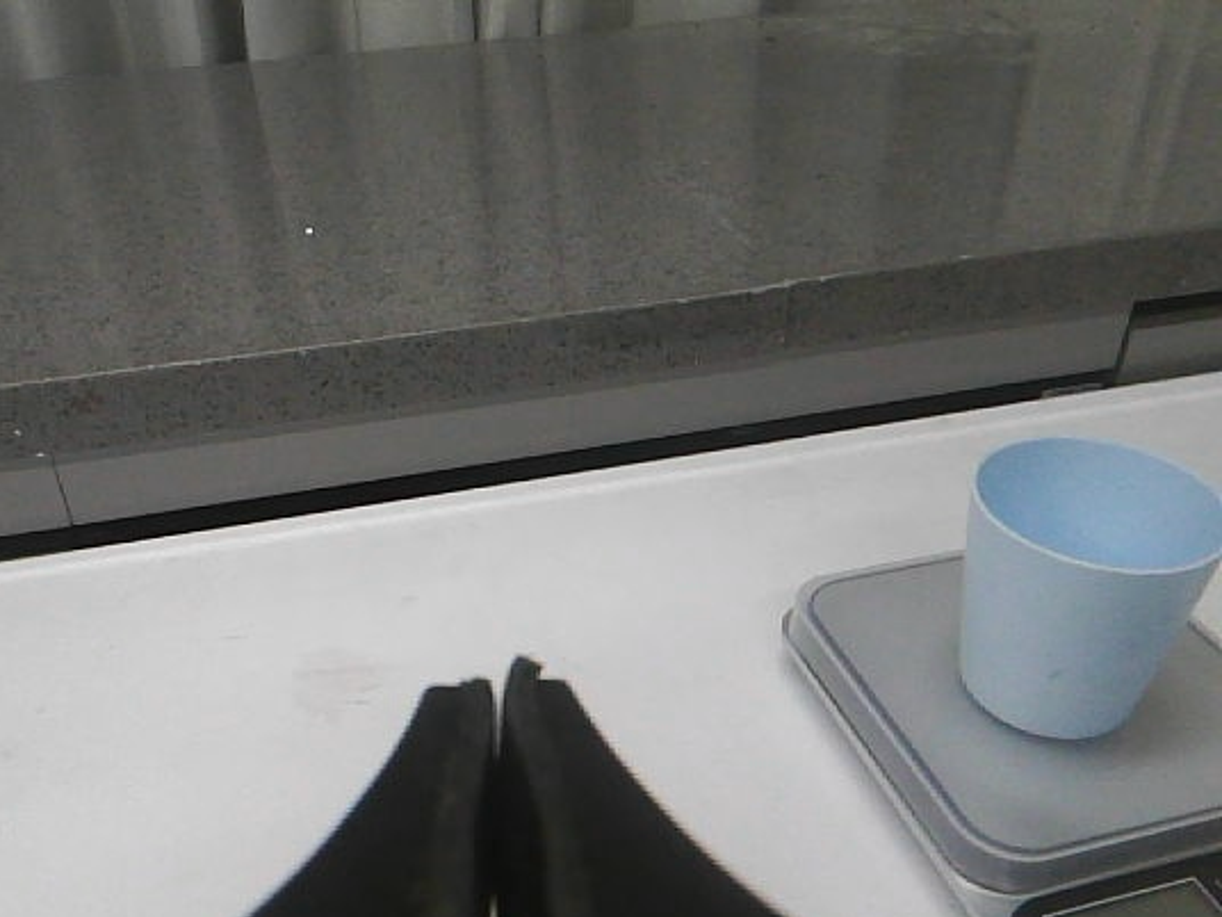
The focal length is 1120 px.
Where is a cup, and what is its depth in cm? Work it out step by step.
Location: (1047, 639)
Edges: (1077, 737), (1102, 444)
Size in pixels = √((1102 − 1077)² + (737 − 444)²) = 294 px
Real size ≈ 9.9 cm
Distance from the camera = focal length × real size ÷ size in pixels = 1120 × 9.9 ÷ 294 = 37.7 cm
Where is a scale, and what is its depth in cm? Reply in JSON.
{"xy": [1077, 849], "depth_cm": 34.6}
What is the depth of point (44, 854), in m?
0.41
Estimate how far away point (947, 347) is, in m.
0.62
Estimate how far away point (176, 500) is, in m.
0.57
